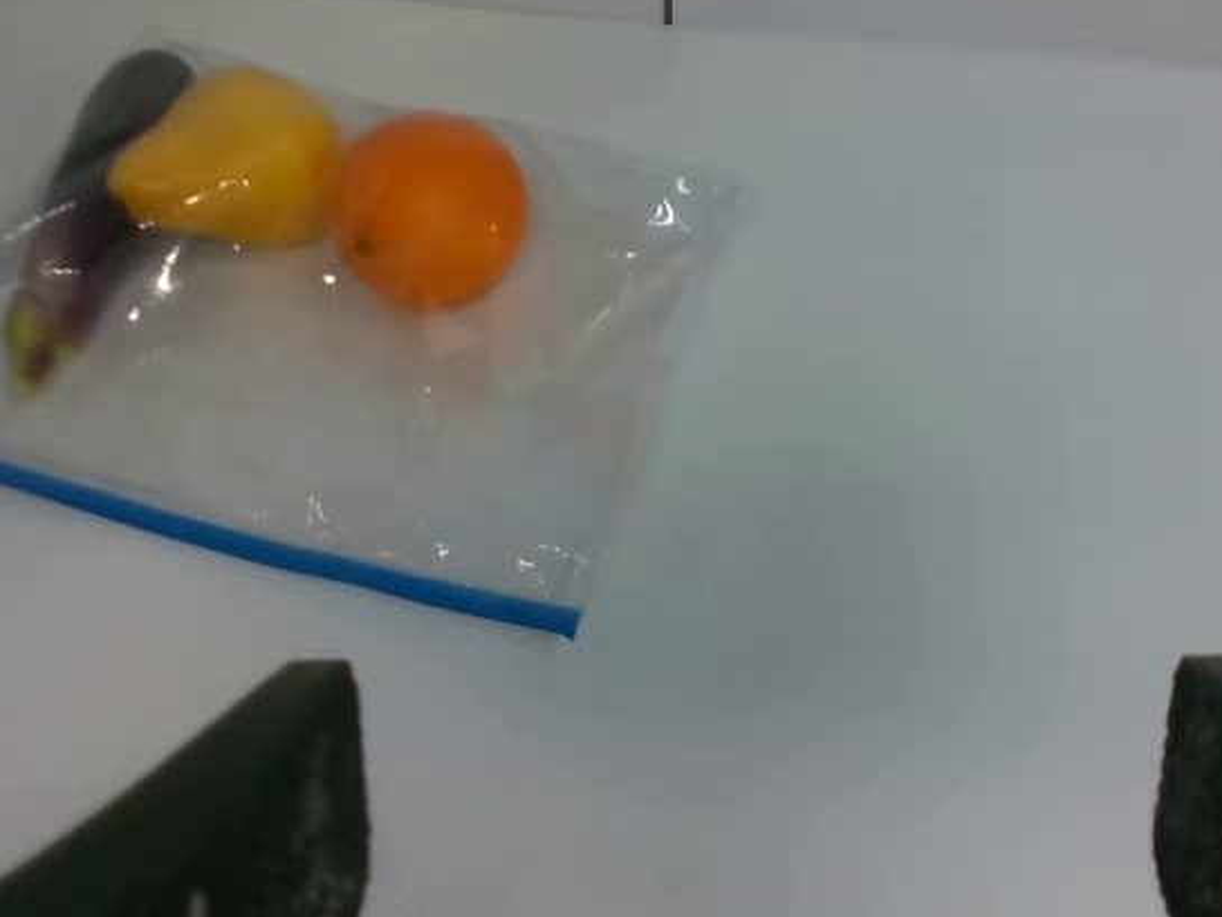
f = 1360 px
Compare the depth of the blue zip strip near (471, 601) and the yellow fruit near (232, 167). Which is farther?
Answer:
the yellow fruit
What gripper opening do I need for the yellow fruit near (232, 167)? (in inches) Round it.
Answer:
3 in
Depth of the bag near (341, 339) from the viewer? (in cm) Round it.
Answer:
53 cm
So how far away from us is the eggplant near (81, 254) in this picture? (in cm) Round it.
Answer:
53 cm
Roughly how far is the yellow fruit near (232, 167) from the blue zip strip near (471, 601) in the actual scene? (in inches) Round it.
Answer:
8 in
